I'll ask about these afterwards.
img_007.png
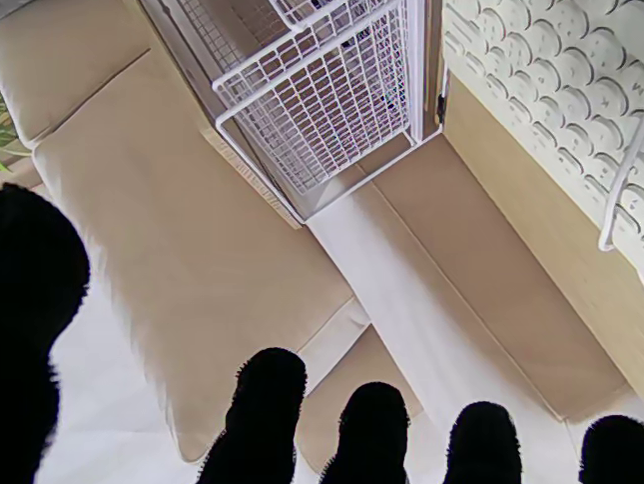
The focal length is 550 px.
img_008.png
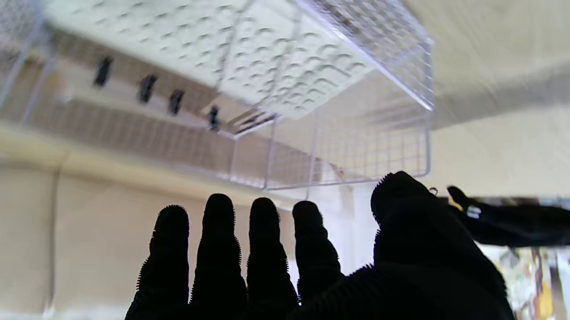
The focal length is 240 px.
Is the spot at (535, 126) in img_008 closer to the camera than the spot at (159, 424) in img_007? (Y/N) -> Y
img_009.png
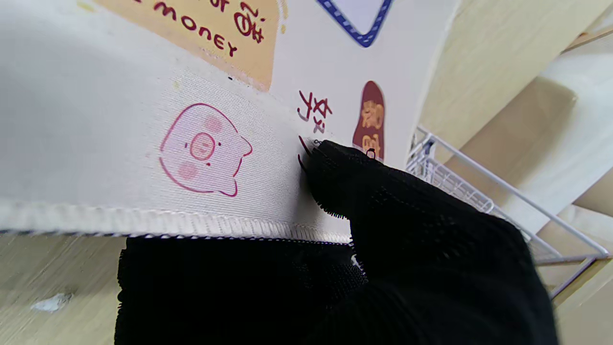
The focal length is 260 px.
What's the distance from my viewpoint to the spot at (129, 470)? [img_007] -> 19.7 in
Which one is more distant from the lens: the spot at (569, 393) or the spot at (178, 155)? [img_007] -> the spot at (178, 155)
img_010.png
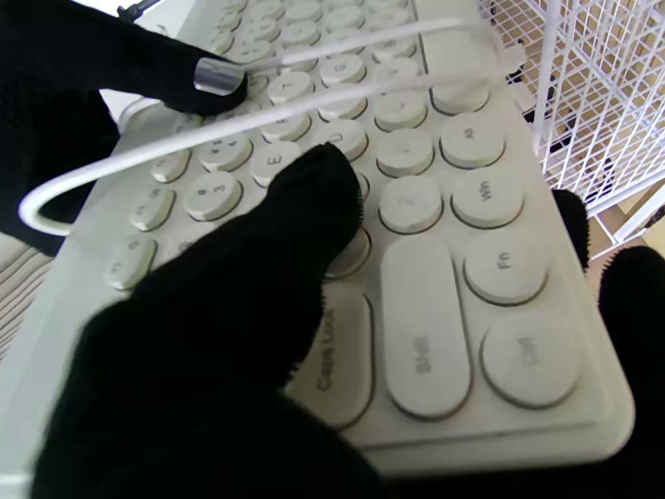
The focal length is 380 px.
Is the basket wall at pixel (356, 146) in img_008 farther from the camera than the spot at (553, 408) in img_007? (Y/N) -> Y
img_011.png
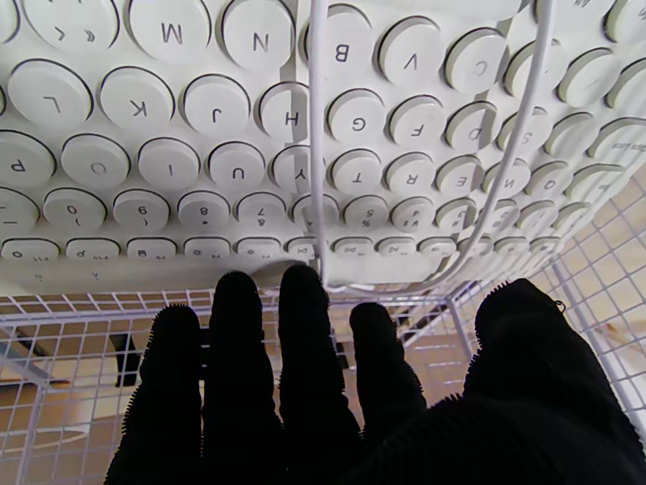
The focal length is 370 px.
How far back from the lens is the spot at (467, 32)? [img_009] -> 8.5 in
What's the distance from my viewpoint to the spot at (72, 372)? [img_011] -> 13.8 in
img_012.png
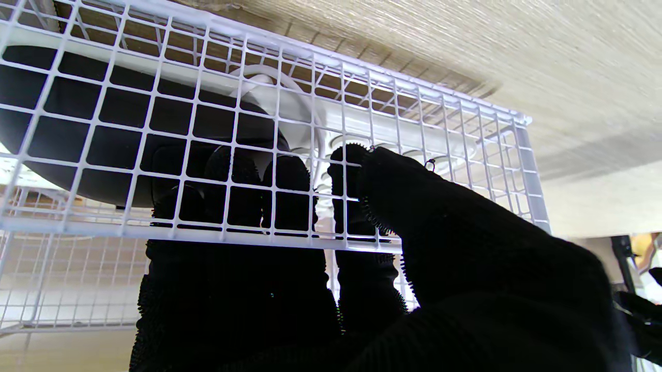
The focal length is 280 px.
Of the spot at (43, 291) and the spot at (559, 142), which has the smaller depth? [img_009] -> the spot at (43, 291)
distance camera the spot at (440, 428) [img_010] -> 2.8 in
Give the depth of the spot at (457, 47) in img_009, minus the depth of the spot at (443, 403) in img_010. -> 5.9 in
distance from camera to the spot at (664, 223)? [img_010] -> 12.4 in
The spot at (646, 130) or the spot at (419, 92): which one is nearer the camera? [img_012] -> the spot at (419, 92)
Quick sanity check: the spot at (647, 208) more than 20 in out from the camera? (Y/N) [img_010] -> N
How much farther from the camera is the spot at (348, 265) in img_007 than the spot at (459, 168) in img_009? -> 3.5 in
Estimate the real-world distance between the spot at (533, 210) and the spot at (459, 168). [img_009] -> 4.8 in
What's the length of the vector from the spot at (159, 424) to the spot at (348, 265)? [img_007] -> 9.6 in
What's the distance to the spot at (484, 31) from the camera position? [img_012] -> 5.0 in
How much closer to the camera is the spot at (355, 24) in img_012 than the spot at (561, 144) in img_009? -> 11.4 in
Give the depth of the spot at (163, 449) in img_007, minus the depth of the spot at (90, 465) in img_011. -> 6.4 in
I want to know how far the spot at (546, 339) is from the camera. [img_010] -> 2.9 in
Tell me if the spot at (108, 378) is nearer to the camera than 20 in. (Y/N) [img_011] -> Y
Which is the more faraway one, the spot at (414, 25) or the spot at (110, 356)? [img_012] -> the spot at (110, 356)
